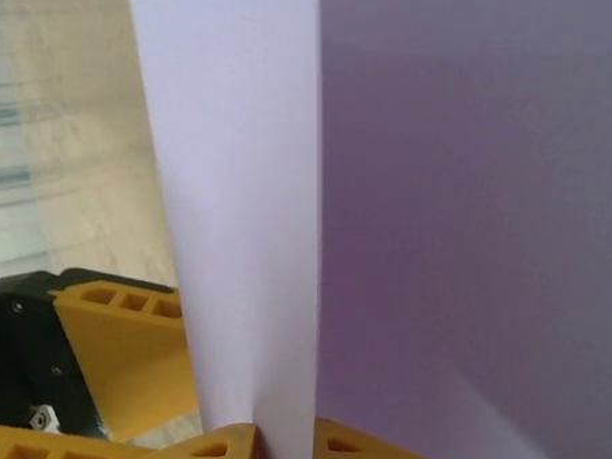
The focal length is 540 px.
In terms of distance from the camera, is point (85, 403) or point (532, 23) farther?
point (85, 403)

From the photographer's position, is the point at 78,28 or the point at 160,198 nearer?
the point at 160,198

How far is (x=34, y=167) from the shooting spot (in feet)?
1.83

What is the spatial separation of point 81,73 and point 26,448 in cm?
23.5

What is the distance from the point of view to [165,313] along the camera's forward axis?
174 millimetres

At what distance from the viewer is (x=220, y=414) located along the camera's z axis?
109mm

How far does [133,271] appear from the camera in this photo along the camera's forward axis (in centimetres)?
29.5

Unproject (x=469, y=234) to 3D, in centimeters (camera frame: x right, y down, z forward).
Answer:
(2.8, 0.1, 9.4)

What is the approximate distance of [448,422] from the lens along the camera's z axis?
0.357 feet

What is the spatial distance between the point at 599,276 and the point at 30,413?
6.94 inches

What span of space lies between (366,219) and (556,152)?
4.5 cm

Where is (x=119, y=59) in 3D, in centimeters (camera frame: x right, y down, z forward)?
(-7.9, -7.2, 22.7)

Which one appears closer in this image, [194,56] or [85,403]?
[194,56]

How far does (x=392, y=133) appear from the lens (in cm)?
10.3

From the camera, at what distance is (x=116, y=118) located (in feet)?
0.83

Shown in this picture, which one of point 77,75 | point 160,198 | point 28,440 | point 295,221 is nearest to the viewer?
point 295,221

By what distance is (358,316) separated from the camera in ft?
0.41

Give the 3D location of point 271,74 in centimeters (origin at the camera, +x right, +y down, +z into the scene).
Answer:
(-0.5, -2.2, 7.6)

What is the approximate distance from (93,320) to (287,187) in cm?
11.6

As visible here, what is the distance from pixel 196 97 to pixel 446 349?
0.07 meters

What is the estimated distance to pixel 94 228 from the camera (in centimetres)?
36.2

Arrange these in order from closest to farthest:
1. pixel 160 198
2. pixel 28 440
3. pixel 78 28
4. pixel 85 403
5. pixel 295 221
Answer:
1. pixel 295 221
2. pixel 28 440
3. pixel 85 403
4. pixel 160 198
5. pixel 78 28

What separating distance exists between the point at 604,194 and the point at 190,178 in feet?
0.22
